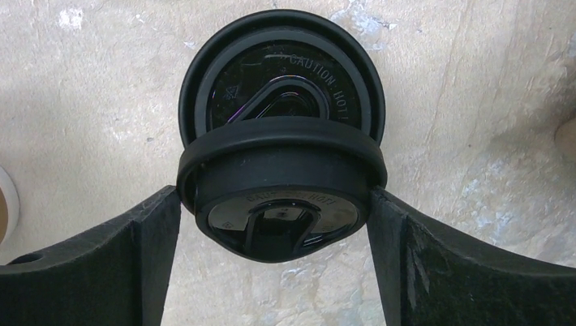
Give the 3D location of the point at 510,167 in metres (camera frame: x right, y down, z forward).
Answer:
(0.120, 0.002, 0.193)

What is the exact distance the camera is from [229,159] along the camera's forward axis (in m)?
0.122

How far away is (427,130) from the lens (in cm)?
18.6

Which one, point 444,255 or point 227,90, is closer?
point 444,255

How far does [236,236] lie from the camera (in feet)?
0.492

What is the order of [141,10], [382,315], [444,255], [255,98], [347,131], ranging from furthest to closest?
[382,315] → [141,10] → [255,98] → [347,131] → [444,255]

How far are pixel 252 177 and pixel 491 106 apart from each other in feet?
0.458

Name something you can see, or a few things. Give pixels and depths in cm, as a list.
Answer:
- round black plastic lid (281,173): 11.7 cm
- beige bench (454,55): 17.9 cm

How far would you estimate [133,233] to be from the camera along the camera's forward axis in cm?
9.8

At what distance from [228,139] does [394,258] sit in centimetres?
6.8

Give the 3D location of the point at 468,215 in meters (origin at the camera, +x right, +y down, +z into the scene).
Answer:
(0.100, 0.029, 0.198)

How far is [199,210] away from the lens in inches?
5.05

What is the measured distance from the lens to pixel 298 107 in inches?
5.81

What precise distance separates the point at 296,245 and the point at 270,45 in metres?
0.086

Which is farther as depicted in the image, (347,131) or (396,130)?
(396,130)

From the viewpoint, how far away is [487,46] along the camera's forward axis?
17.8cm

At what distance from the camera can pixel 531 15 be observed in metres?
0.176

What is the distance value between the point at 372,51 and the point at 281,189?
0.323ft
